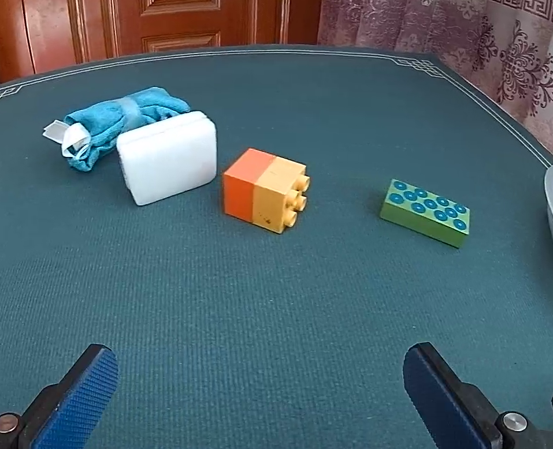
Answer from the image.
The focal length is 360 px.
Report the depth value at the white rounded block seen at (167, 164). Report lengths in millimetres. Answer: ~209 millimetres
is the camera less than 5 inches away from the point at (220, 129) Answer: no
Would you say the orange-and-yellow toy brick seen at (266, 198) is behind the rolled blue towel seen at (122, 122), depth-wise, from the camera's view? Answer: no
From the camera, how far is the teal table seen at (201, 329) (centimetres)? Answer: ~16.3 centimetres
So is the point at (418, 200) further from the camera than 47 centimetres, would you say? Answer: no
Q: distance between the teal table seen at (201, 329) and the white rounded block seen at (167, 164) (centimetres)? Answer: ~10.4 centimetres
